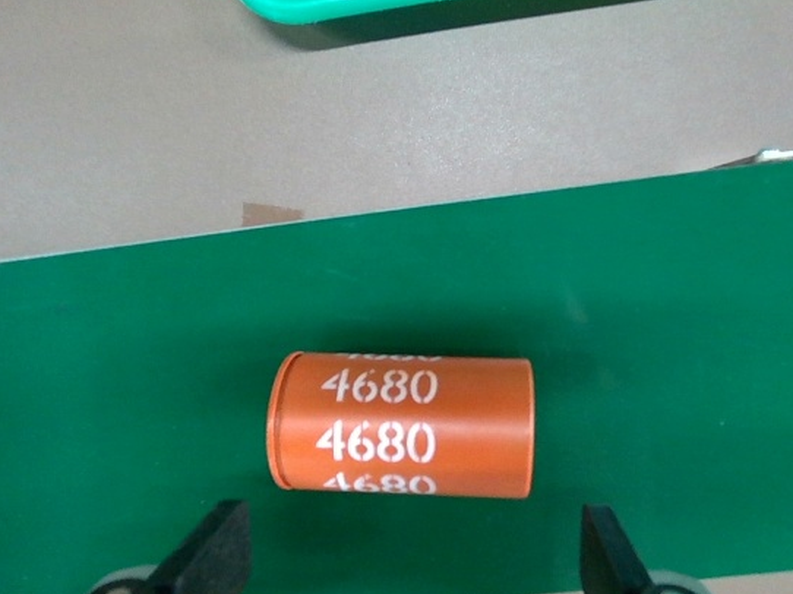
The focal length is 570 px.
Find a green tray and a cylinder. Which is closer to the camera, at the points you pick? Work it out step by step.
Green tray: at (714, 324), depth ≈ 19.6 cm
Cylinder: at (360, 423), depth ≈ 15.6 cm
Compare the depths: 15.6 < 19.6
Answer: cylinder
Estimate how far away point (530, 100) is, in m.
0.255
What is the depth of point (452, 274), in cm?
19.7
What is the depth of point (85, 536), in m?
0.216
